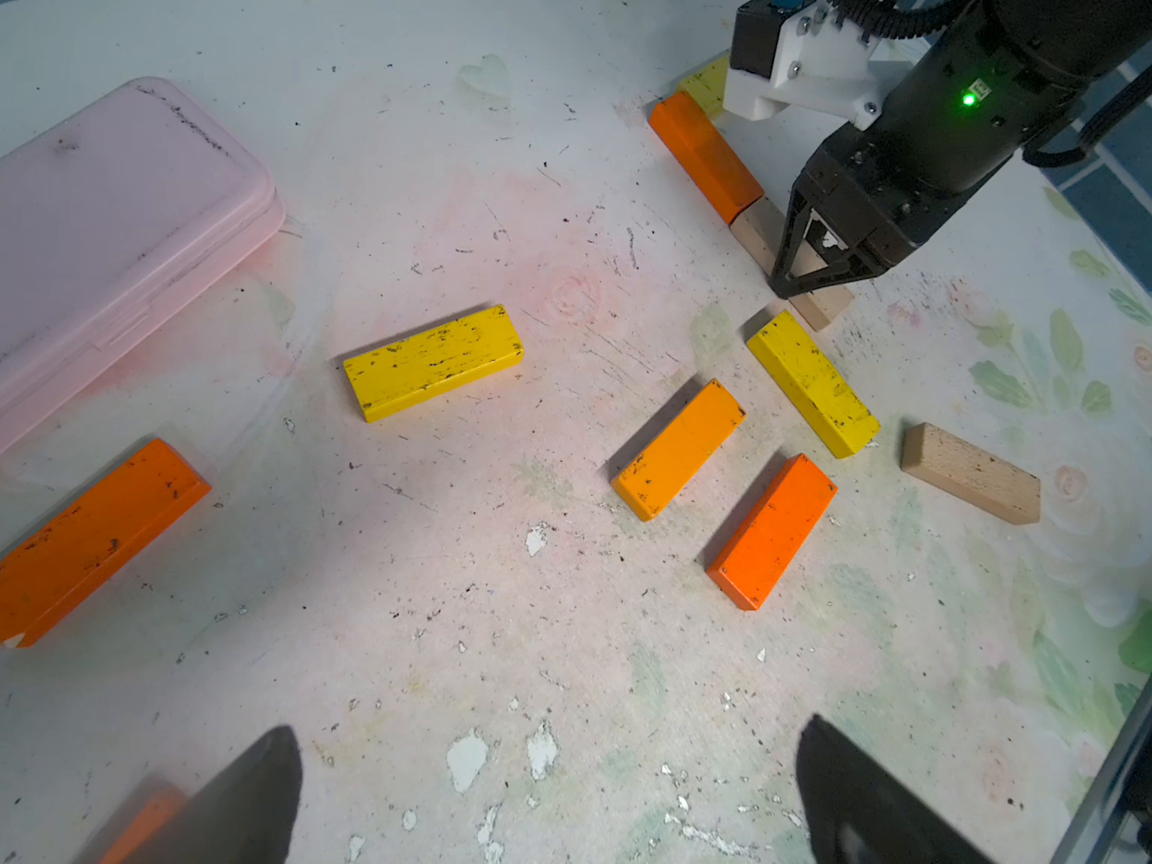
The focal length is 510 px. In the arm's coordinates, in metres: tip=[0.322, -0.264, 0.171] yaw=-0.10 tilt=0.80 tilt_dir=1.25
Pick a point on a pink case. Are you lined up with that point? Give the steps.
Pink case: at (1, 295)
Where the gripper would land, going straight down: (476, 659)
Offset right in the image ≈ -0.206 m
Offset up in the image ≈ 0.141 m
Image right, in the arm's axes = (cos(yaw), sin(yaw)) = (cos(-0.10), sin(-0.10)) = (0.995, -0.100)
Image up, in the arm's axes = (-sin(yaw), cos(yaw)) = (0.100, 0.995)
Move = offset right × image right + offset up × image up = -0.206 × (0.995, -0.100) + 0.141 × (0.100, 0.995) = (-0.191, 0.161) m
Goal = tip + move = (0.322, -0.264) + (-0.191, 0.161) = (0.131, -0.103) m
Length of the move = √((-0.191)² + 0.161²) = 0.250 m
Lined up (within 0.02 m)? 0.250 ≥ 0.02, so no
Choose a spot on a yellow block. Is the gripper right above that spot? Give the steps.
Yellow block: at (452, 354)
Where the gripper would land, going straight down: (476, 659)
Offset right in the image ≈ -0.020 m
Offset up in the image ≈ 0.140 m
Image right, in the arm's axes = (cos(yaw), sin(yaw)) = (cos(-0.10), sin(-0.10)) = (0.995, -0.100)
Image up, in the arm's axes = (-sin(yaw), cos(yaw)) = (0.100, 0.995)
Move = offset right × image right + offset up × image up = -0.020 × (0.995, -0.100) + 0.140 × (0.100, 0.995) = (-0.006, 0.141) m
Goal = tip + move = (0.322, -0.264) + (-0.006, 0.141) = (0.316, -0.123) m
Length of the move = √((-0.006)² + 0.141²) = 0.141 m
Lined up (within 0.02 m)? 0.141 ≥ 0.02, so no
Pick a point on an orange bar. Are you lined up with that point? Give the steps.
Orange bar: at (76, 552)
Where the gripper would land, going straight down: (476, 659)
Offset right in the image ≈ -0.168 m
Offset up in the image ≈ 0.044 m
Image right, in the arm's axes = (cos(yaw), sin(yaw)) = (cos(-0.10), sin(-0.10)) = (0.995, -0.100)
Image up, in the arm's axes = (-sin(yaw), cos(yaw)) = (0.100, 0.995)
Move = offset right × image right + offset up × image up = -0.168 × (0.995, -0.100) + 0.044 × (0.100, 0.995) = (-0.163, 0.061) m
Goal = tip + move = (0.322, -0.264) + (-0.163, 0.061) = (0.159, -0.203) m
Length of the move = √((-0.163)² + 0.061²) = 0.174 m
Lined up (within 0.02 m)? 0.174 ≥ 0.02, so no
